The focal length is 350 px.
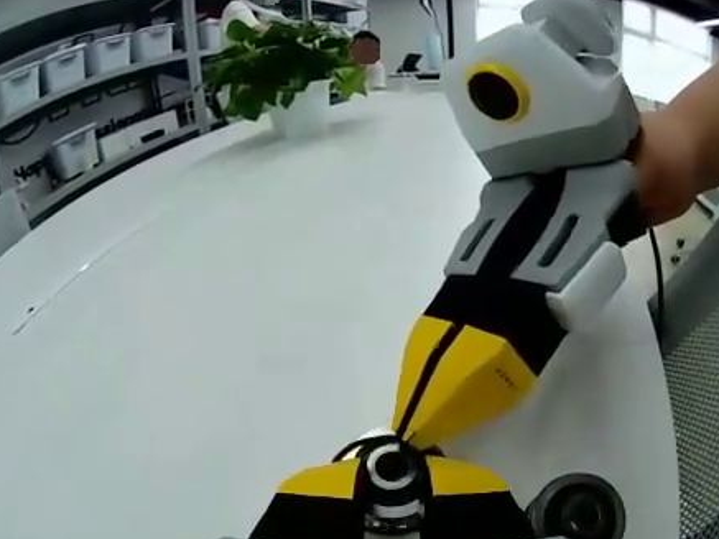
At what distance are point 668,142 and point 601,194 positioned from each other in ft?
0.253

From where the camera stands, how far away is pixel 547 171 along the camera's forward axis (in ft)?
0.445

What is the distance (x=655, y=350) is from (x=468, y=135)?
0.178 meters

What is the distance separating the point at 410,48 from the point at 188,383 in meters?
5.377

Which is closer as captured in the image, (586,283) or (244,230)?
(586,283)

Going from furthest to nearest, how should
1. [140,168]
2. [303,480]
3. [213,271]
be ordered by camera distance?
1. [140,168]
2. [213,271]
3. [303,480]

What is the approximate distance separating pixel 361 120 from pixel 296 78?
272mm

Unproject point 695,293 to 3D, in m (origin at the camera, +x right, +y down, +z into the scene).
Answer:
(0.240, 0.010, 0.164)

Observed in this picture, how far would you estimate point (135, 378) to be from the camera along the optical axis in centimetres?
19.4

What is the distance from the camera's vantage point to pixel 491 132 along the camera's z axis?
0.139 meters

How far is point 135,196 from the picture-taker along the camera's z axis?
60.1cm

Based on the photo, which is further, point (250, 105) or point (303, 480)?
point (250, 105)

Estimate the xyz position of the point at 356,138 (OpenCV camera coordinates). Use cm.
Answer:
(-1.2, -26.3, 67.0)

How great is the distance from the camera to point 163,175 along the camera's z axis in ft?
2.317

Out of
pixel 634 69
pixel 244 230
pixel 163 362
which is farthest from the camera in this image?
pixel 634 69

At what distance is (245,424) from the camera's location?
16.0 centimetres

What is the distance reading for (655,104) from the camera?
10.764 ft

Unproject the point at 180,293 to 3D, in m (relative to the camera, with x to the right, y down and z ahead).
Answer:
(-0.155, 0.017, 0.272)

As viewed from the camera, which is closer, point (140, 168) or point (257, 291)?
point (257, 291)

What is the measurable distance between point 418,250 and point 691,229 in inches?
110.75

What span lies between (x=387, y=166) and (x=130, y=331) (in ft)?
1.258

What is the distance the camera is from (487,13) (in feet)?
12.643

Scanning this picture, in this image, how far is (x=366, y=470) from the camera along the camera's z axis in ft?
0.358
